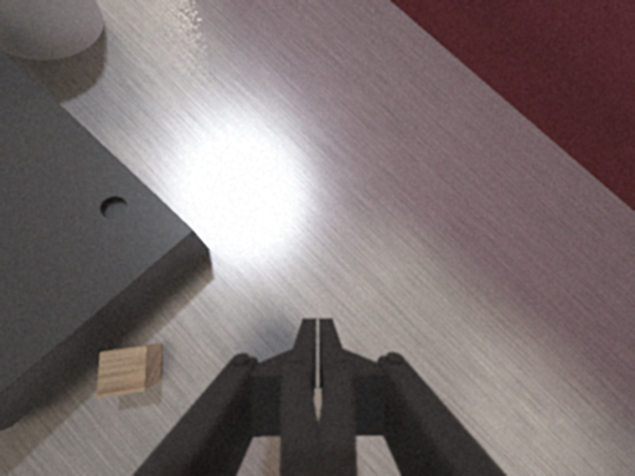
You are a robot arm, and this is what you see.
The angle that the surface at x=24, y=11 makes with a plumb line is 3 deg.
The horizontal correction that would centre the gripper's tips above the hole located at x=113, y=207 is 12 cm.
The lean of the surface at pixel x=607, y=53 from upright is 0 deg.
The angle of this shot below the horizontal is 70 deg.
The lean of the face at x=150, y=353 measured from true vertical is 2 deg.
